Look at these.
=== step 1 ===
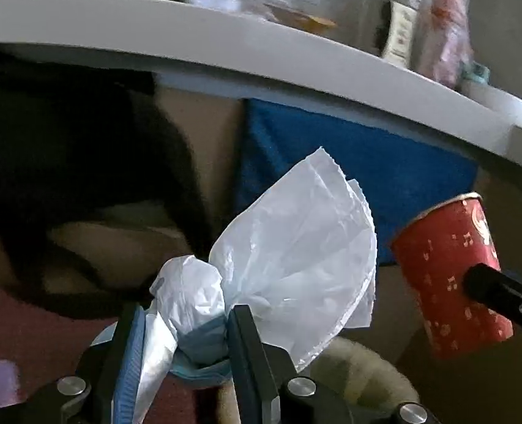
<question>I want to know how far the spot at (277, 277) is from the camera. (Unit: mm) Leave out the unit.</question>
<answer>128</answer>
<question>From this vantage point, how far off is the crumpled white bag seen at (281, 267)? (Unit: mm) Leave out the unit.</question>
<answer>129</answer>
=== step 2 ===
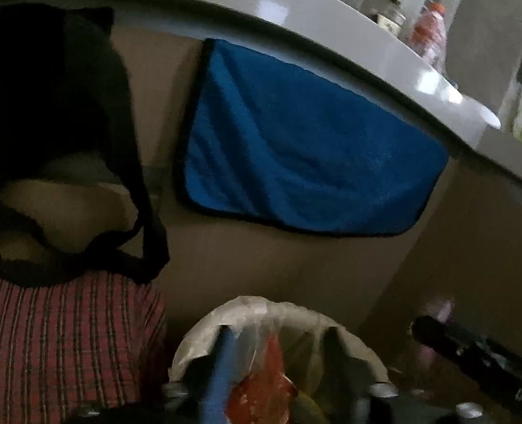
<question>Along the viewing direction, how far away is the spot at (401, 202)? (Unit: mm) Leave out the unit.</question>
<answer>379</answer>
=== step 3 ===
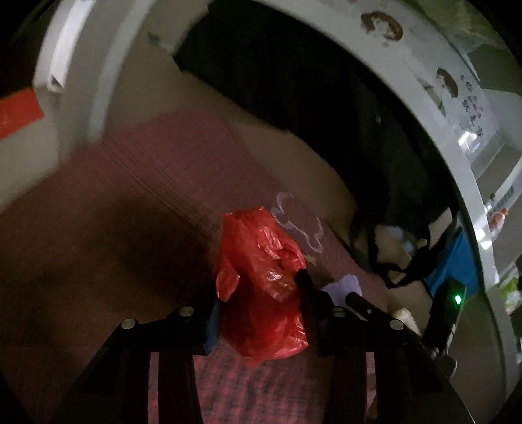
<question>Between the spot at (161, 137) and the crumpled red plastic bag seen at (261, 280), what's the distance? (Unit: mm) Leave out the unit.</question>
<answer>261</answer>
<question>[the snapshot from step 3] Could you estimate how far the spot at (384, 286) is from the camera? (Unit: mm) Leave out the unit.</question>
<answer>412</answer>
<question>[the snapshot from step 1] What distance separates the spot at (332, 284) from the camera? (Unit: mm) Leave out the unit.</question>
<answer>133</answer>
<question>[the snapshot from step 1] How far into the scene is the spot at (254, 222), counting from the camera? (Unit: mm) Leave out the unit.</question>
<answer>134</answer>
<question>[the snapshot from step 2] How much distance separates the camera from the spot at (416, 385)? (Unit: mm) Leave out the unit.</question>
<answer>389</answer>
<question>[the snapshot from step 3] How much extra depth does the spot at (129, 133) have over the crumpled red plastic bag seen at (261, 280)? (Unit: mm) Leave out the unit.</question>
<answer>119</answer>
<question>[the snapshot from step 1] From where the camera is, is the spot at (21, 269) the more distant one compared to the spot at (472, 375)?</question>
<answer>nope</answer>
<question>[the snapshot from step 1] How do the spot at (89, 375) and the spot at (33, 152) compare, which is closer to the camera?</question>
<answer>spot at (89, 375)</answer>
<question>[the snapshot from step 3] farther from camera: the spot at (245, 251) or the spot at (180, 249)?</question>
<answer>spot at (180, 249)</answer>
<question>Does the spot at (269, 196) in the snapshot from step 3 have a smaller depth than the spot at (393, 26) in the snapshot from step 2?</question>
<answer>yep</answer>
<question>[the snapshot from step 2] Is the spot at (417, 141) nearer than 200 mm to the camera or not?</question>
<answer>nope</answer>
